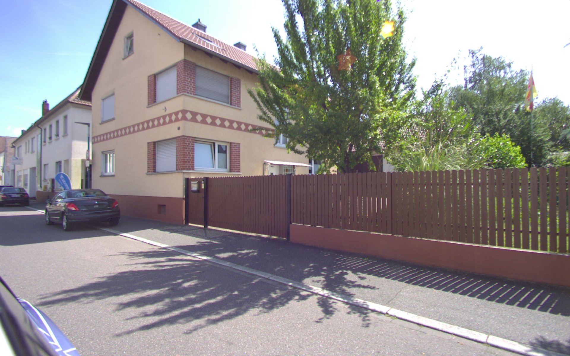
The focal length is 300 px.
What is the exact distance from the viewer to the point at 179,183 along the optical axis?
1097cm

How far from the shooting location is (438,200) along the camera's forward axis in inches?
202

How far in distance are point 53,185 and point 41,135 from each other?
683 cm

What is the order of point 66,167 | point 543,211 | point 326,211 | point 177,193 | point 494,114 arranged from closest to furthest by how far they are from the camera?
1. point 543,211
2. point 326,211
3. point 177,193
4. point 494,114
5. point 66,167

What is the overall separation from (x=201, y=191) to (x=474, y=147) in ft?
27.2

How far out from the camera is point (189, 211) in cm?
1058

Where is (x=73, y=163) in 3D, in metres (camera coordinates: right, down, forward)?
(-14.16, -0.93, 20.22)

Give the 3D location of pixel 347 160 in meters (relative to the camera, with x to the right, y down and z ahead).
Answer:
(1.66, -0.40, 7.31)

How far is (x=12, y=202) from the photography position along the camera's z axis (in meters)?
22.0

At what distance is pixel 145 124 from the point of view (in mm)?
12794

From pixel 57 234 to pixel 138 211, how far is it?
371 cm

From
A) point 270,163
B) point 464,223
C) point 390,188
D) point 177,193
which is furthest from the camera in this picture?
point 270,163

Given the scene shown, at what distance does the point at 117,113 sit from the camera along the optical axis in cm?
1471

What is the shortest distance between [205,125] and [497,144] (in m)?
14.7

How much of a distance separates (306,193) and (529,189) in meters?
4.06

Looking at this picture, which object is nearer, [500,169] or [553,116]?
[500,169]

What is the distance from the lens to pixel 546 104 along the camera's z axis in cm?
2271

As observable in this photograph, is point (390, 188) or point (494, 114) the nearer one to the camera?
point (390, 188)

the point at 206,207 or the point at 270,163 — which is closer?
the point at 206,207

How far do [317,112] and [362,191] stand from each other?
2.69 metres

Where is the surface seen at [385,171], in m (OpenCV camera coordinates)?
(2.07, -0.11, 5.86)

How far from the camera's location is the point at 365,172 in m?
6.08

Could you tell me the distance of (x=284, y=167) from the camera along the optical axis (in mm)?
15516
